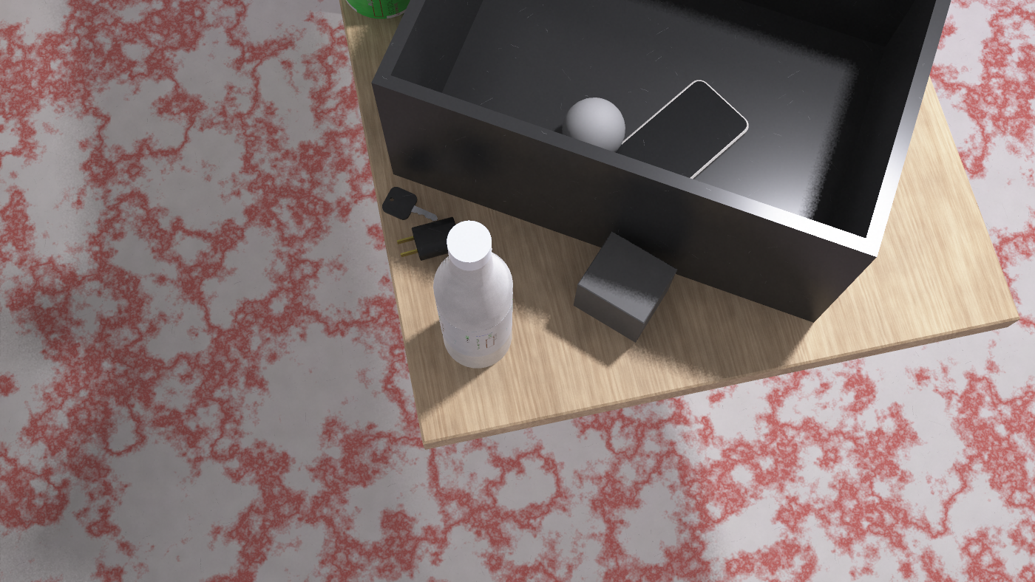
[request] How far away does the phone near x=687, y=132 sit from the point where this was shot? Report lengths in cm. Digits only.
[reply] 99.6
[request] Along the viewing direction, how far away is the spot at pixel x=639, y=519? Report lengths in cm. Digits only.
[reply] 177.3
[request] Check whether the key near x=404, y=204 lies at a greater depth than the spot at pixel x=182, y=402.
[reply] No.
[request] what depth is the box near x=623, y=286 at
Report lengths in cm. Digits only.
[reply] 89.7
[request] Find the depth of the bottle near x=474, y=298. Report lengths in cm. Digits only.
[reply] 78.0
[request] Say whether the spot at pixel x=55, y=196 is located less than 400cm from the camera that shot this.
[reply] Yes.
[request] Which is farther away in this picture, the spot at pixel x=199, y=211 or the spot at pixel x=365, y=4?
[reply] spot at pixel x=199, y=211
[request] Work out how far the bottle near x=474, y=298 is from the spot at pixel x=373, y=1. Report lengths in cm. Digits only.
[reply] 37.1
